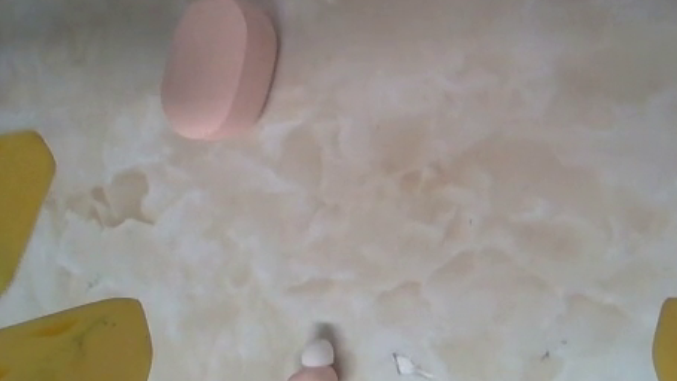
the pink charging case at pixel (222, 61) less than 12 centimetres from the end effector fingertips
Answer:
No
